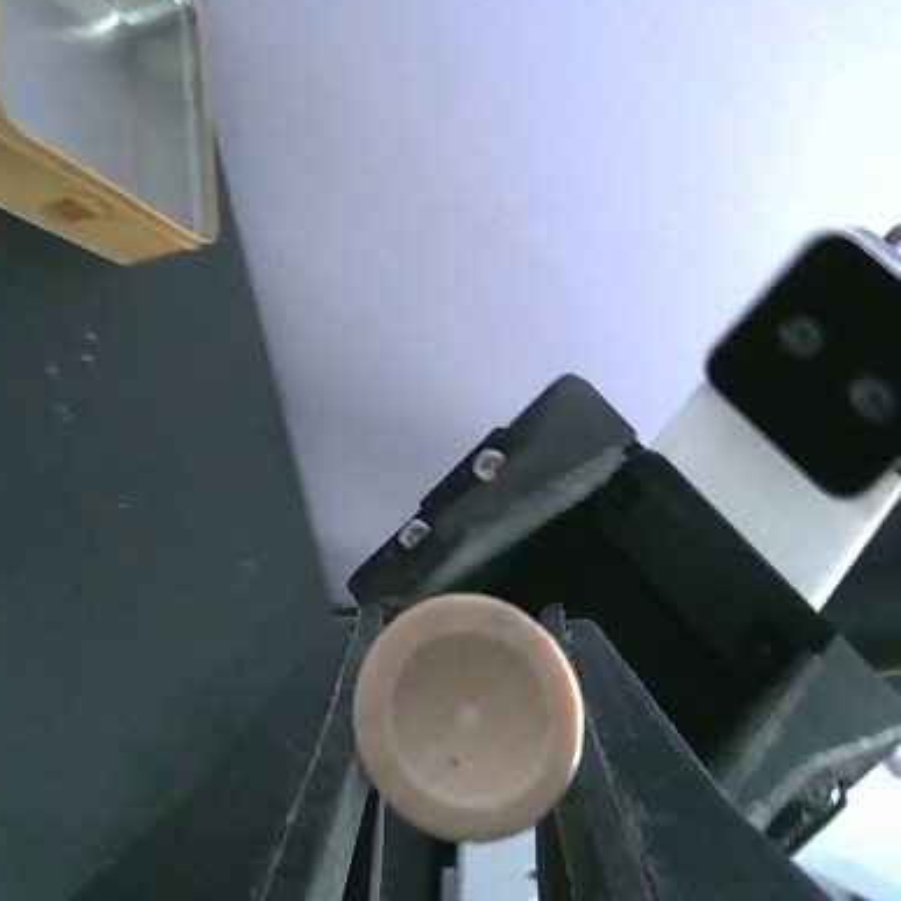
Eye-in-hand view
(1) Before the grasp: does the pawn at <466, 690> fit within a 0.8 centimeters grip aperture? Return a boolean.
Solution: false
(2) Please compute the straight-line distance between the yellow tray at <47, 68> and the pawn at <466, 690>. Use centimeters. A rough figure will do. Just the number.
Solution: 53
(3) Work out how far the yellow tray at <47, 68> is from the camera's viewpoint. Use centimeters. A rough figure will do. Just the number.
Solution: 52
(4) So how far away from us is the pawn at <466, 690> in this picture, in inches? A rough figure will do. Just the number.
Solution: 3
